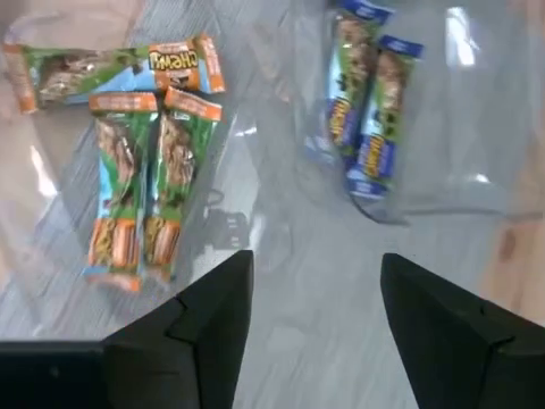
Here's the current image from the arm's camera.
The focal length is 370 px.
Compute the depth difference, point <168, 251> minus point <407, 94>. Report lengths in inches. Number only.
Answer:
-2.6
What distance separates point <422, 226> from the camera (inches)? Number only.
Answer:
13.0
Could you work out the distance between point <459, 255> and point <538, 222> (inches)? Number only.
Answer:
4.1
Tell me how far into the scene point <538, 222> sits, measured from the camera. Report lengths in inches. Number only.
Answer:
14.3
